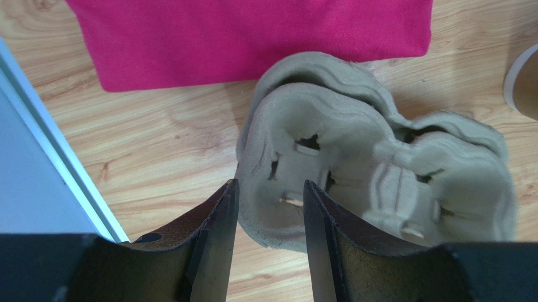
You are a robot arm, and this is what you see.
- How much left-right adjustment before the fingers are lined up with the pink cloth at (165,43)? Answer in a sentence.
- That's 2.9 in to the left.
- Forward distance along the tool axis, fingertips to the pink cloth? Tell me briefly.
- Close to 3.7 in.
